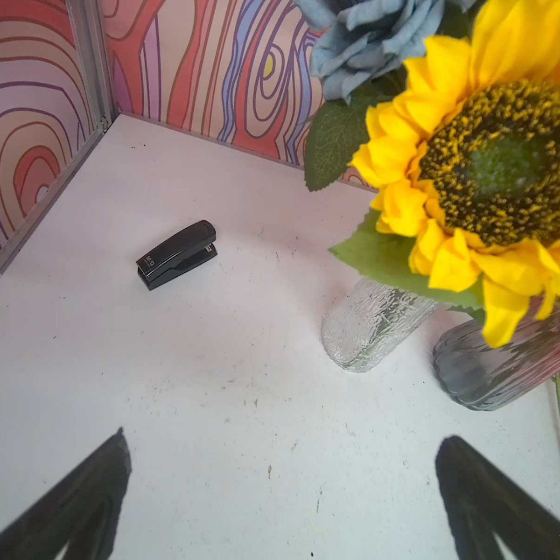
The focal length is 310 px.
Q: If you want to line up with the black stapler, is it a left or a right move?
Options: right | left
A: left
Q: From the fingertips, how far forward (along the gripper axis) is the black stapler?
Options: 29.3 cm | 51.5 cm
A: 29.3 cm
